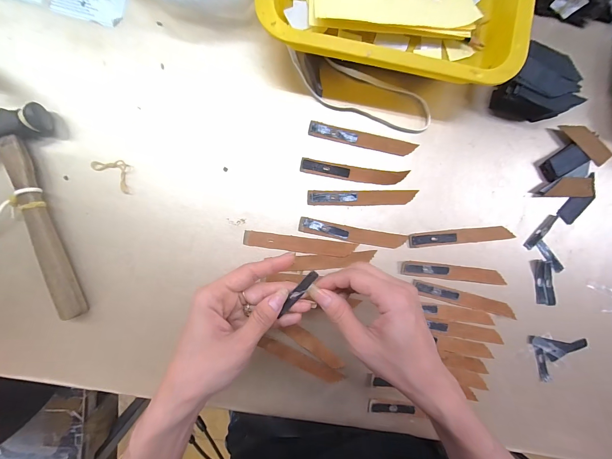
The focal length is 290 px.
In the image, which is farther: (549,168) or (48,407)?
(48,407)

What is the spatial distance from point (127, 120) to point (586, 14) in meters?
0.527

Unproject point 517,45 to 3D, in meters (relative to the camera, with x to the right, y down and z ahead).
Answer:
(0.198, -0.173, 0.275)

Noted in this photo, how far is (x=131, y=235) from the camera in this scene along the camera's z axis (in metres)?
0.319

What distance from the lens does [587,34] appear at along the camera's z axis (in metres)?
0.347

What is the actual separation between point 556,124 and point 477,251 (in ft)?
0.573

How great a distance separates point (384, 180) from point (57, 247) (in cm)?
35.5

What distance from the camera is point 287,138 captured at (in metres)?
0.328

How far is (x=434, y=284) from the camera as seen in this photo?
338mm

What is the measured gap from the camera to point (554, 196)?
34.2cm

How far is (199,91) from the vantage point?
0.322 m

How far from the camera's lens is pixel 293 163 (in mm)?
327

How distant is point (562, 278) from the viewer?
1.137 ft

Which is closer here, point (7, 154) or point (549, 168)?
point (7, 154)

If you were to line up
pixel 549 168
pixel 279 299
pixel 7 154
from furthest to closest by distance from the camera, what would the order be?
pixel 549 168
pixel 7 154
pixel 279 299

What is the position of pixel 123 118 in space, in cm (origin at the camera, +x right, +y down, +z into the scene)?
(-19.6, -11.9, 31.5)

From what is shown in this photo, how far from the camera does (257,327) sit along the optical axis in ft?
0.762

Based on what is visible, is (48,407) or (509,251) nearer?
(509,251)

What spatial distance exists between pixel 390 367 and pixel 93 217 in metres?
0.328

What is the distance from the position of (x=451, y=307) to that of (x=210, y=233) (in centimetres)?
28.8

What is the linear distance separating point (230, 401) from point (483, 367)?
0.297 meters

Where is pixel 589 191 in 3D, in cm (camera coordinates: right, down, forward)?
(33.9, -4.5, 34.9)

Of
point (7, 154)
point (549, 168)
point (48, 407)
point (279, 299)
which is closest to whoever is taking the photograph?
point (279, 299)
